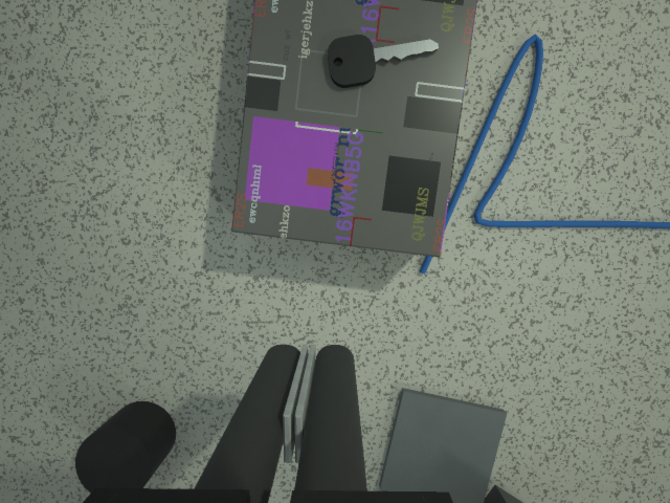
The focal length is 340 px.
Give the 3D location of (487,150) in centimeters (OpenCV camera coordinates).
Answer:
(8.7, -5.8, 19.6)

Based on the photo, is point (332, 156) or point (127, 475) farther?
point (127, 475)

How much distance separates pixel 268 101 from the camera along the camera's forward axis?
153mm

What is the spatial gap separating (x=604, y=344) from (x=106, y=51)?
33.5cm

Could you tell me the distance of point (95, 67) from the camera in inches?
7.60

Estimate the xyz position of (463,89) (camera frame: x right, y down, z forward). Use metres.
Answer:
(0.057, -0.072, 0.152)

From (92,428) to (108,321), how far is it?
0.067m

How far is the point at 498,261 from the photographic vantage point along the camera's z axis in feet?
0.658

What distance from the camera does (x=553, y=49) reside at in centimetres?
19.2

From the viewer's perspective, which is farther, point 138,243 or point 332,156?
point 138,243

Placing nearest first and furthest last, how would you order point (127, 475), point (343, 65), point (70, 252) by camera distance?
point (343, 65) < point (127, 475) < point (70, 252)

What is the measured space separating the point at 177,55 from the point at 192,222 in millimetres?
94

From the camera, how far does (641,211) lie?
7.81 inches

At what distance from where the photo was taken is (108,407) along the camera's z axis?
207mm

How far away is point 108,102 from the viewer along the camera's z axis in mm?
194

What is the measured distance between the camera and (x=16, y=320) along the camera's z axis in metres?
0.203

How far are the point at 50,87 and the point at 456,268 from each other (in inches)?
10.05
